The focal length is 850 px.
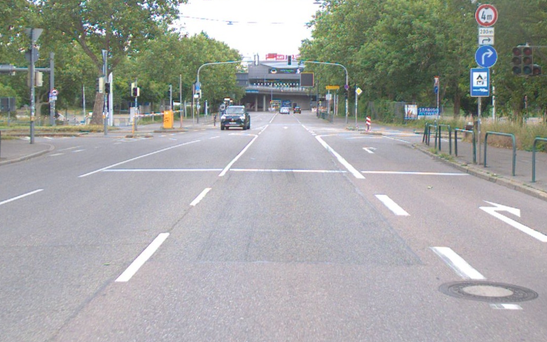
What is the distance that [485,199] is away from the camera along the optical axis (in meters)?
15.3

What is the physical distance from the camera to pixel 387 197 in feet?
49.8

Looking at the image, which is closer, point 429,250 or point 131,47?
point 429,250

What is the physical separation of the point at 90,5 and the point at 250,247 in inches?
1845

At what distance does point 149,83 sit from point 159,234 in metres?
68.7

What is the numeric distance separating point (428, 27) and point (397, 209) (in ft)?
196

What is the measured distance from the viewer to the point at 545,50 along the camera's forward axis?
3737 centimetres

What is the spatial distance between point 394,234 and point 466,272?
2558 mm

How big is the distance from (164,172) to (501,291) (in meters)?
14.2

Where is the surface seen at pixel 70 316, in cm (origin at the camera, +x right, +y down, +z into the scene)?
(-150, 102, 644)

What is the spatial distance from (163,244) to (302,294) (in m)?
2.90

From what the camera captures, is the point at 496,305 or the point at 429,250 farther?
the point at 429,250

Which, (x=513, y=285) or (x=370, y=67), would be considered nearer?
(x=513, y=285)

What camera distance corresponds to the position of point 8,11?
3298 centimetres

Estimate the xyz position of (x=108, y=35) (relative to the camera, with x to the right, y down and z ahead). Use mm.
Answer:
(-11688, -9112, 60299)

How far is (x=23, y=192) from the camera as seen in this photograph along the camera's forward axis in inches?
626

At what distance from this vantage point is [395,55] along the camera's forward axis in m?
73.7

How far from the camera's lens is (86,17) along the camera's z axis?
5850cm

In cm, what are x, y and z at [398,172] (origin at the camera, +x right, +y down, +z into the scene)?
(313, 4, 2135)

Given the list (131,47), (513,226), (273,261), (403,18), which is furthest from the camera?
(403,18)

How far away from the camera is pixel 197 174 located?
1971cm

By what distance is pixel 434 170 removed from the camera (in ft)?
73.0

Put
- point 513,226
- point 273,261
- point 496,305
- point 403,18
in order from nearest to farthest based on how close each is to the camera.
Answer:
1. point 496,305
2. point 273,261
3. point 513,226
4. point 403,18
